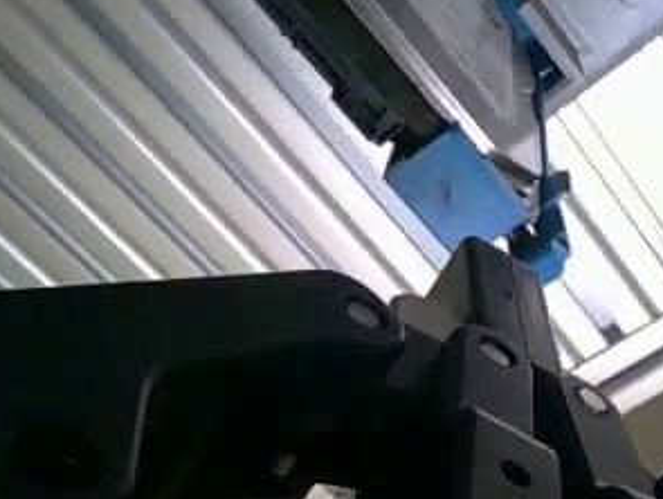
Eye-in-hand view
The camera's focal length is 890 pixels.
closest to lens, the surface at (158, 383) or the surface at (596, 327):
the surface at (158, 383)
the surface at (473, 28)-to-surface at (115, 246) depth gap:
6in
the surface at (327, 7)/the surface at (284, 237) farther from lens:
the surface at (284, 237)
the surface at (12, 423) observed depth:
3in
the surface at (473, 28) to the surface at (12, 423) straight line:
8in
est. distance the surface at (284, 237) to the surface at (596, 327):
6in
